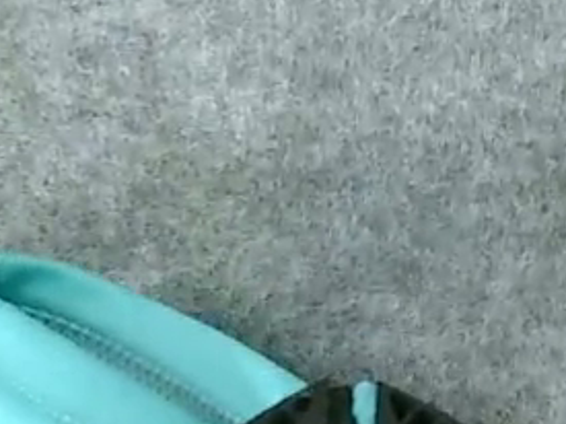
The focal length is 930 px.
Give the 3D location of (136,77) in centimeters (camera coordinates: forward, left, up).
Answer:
(20.9, 3.1, 2.9)

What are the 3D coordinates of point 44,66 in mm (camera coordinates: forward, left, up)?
(211, 50, 31)

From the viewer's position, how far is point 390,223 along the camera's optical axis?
205 millimetres

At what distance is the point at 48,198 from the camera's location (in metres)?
0.213

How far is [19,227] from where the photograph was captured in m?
0.214

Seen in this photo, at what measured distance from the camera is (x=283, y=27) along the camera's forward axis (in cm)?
20.3

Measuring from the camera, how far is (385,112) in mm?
204

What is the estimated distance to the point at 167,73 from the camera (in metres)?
0.208

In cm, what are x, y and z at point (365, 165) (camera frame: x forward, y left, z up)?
(20.5, -1.8, 1.0)

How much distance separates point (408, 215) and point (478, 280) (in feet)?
0.071

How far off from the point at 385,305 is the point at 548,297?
3.7cm

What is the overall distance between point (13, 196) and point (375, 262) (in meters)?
0.080

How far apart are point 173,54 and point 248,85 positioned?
0.017m

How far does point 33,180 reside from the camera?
0.213 meters

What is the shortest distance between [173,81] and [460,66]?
0.062 metres

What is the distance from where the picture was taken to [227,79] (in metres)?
0.205

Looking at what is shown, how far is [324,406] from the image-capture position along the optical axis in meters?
0.127
